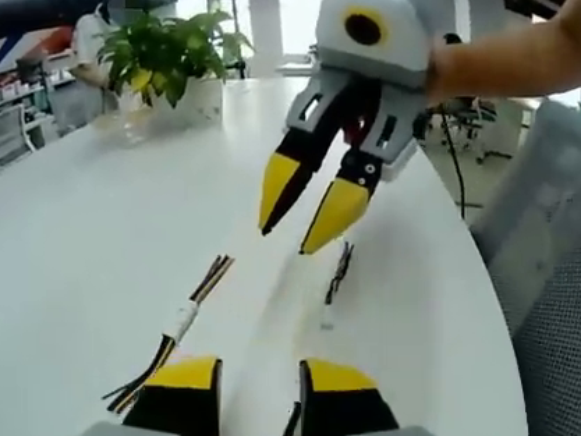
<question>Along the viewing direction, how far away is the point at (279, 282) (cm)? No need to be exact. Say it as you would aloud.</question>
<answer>Twenty-three centimetres</answer>
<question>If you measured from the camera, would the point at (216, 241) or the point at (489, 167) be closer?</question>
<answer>The point at (216, 241)</answer>
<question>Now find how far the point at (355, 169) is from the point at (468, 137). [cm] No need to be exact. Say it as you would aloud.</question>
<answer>Three hundred seventy-two centimetres</answer>
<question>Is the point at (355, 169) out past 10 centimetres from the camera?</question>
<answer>Yes</answer>
